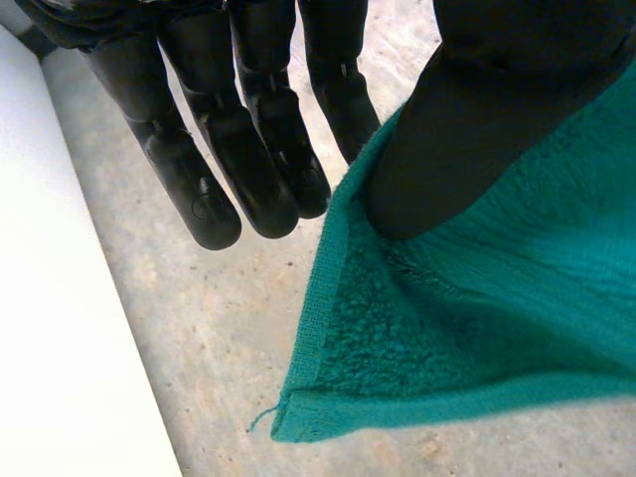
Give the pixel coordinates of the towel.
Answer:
(497,318)

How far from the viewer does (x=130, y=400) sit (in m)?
0.570

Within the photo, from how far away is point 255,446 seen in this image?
1.798ft

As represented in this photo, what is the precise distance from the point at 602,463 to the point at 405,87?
0.626 meters

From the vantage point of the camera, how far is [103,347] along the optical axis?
0.589m

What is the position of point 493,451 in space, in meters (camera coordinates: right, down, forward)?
(0.213, 0.257, 0.473)

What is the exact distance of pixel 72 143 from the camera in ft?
2.916

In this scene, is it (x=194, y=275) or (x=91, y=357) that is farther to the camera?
(x=194, y=275)

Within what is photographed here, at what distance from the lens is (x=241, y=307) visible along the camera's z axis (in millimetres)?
638

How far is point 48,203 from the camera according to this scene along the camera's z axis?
67.9 centimetres

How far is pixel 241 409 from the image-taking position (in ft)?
1.880

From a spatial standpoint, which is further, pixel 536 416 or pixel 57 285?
pixel 57 285

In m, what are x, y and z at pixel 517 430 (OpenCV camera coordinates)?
(0.243, 0.232, 0.475)

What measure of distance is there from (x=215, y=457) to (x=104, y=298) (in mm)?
322

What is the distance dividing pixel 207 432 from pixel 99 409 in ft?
0.497

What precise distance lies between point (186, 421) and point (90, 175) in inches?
22.48

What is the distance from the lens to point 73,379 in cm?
50.2

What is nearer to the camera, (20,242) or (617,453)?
(617,453)
